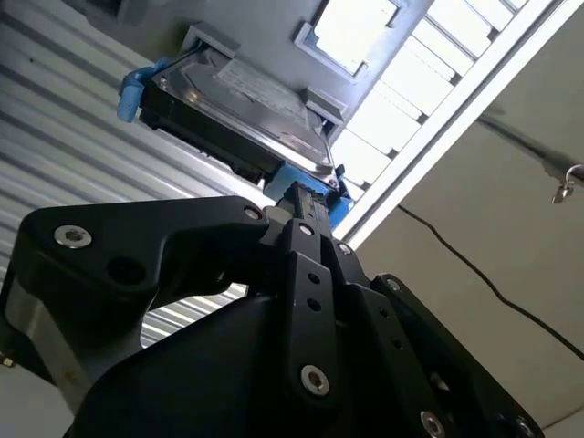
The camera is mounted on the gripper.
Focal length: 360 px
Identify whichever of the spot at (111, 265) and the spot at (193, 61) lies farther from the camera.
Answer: the spot at (193, 61)
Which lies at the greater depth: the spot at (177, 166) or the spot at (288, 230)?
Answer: the spot at (177, 166)
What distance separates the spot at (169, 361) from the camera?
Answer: around 2.5 in
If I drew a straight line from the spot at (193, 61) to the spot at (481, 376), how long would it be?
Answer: around 7.7 in
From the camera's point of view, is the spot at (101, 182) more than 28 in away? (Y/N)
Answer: N
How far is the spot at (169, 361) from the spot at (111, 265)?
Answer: around 0.9 in
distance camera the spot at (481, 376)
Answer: around 3.5 in
